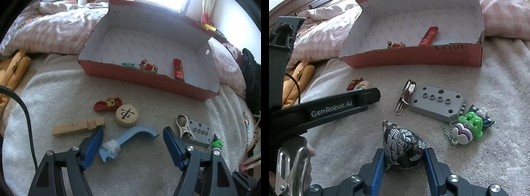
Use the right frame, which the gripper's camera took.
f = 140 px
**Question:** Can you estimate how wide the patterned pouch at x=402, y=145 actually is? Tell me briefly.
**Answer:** Maybe 36 mm.

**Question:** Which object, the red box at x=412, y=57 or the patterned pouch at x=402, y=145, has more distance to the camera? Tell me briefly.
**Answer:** That's the red box.

